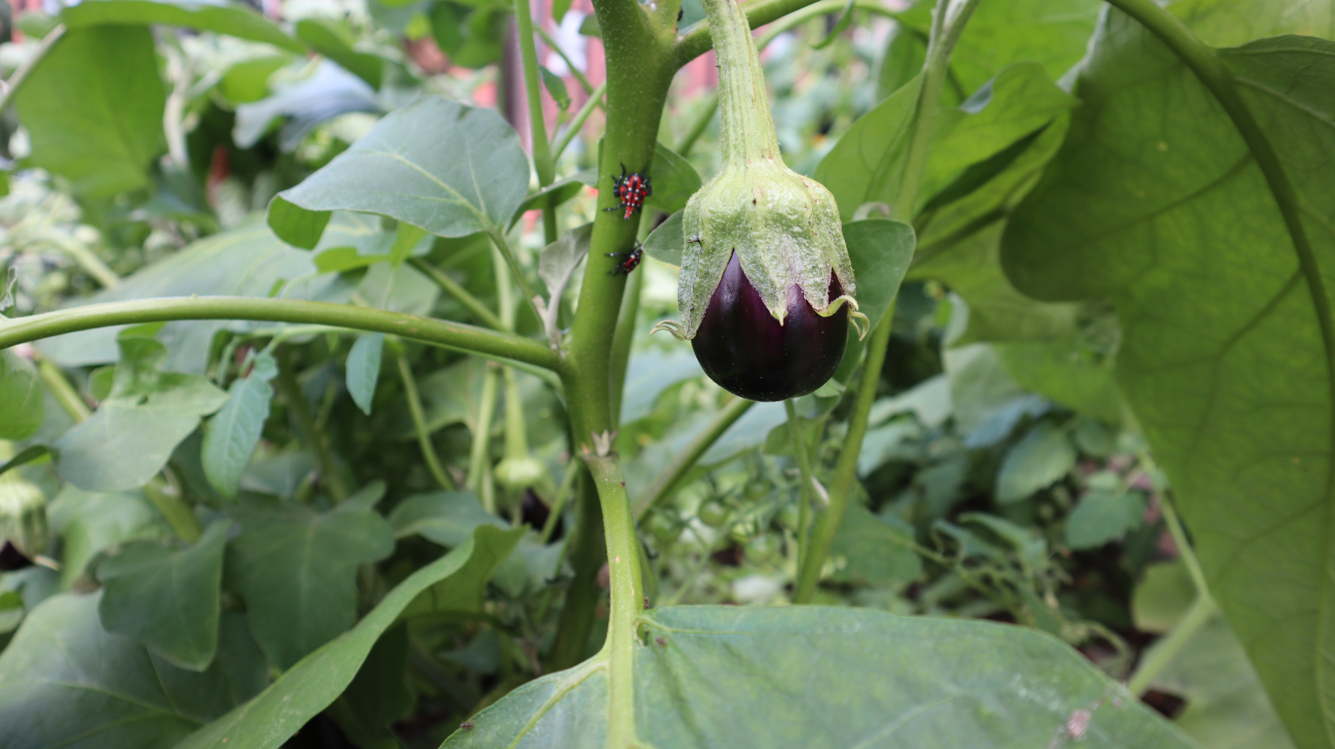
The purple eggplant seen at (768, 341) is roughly 3 centimetres across.
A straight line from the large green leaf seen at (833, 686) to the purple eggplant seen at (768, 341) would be 8 centimetres long.
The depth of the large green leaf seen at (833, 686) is 23 centimetres.
